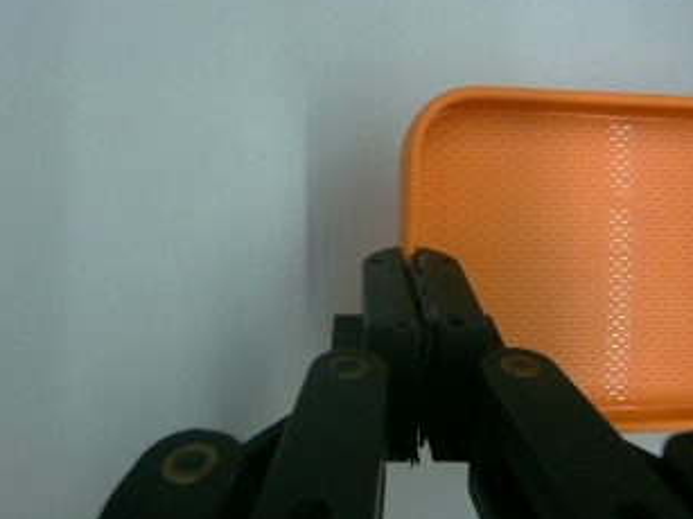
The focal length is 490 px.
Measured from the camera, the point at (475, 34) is 148 millimeters away.
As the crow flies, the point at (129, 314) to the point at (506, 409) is 98 millimeters.
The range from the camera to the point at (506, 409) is 60 millimeters.
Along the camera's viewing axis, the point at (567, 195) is 100 millimeters out.
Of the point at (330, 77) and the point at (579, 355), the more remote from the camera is the point at (330, 77).
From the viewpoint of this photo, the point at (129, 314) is 124 millimeters away.
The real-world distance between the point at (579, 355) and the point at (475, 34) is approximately 99 millimeters.
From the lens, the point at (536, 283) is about 103 millimeters away.
